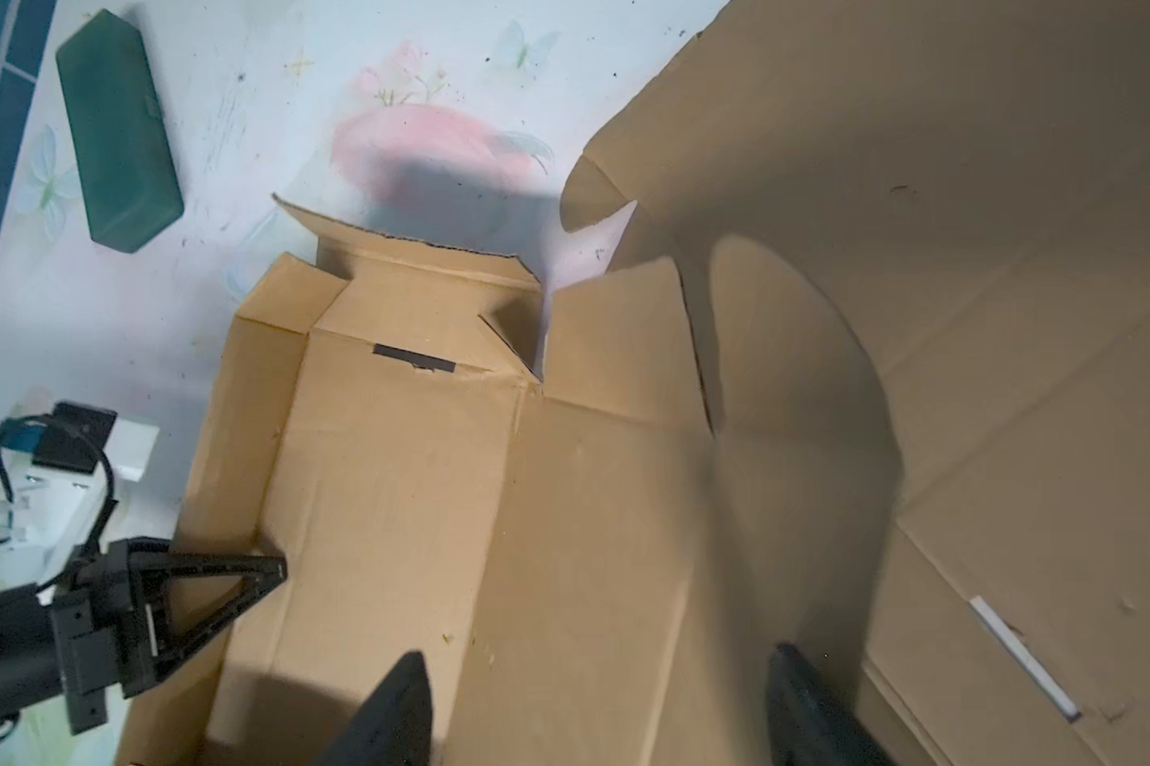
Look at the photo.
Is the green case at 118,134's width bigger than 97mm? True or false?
False.
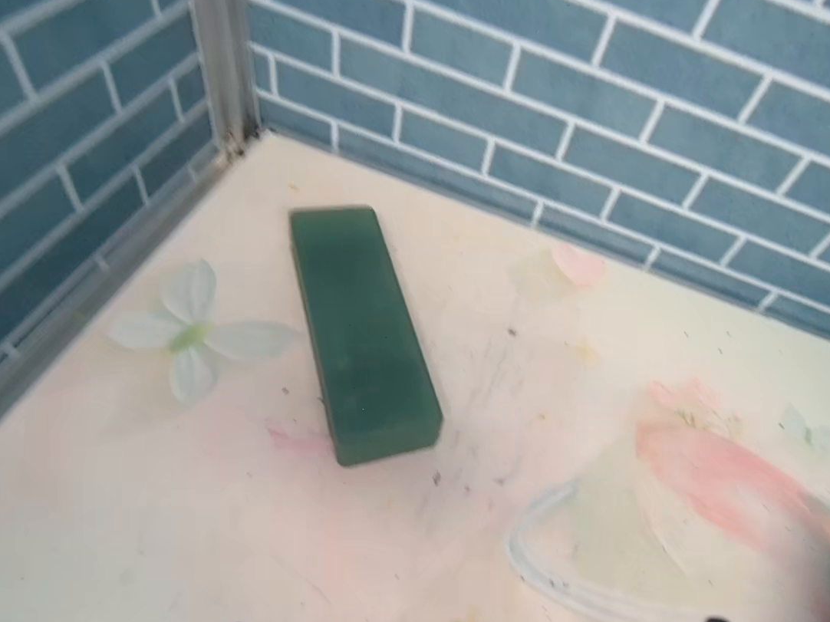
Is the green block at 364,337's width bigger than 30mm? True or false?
True.
